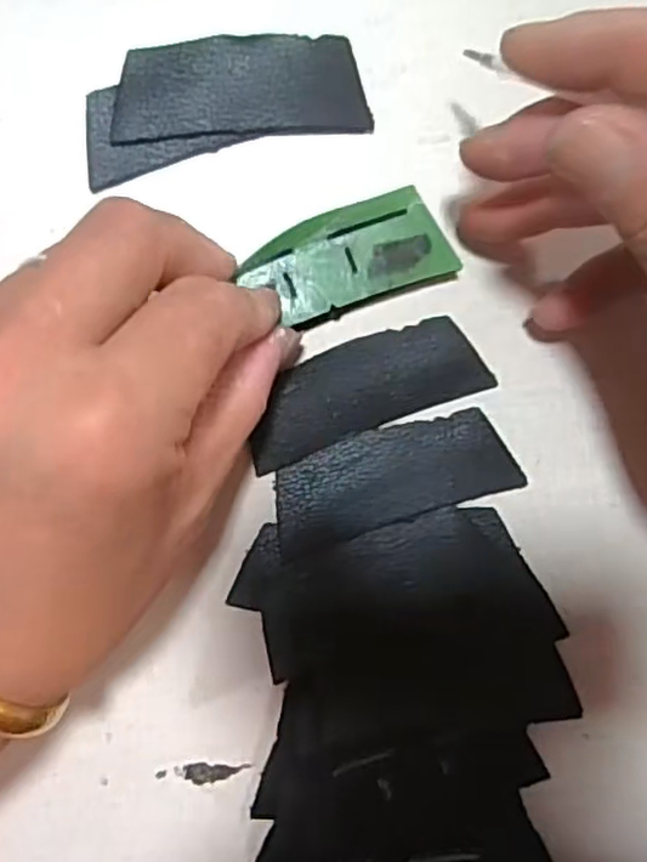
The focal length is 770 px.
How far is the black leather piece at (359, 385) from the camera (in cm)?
22.1
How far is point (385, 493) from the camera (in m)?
0.220
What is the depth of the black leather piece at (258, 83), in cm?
21.5
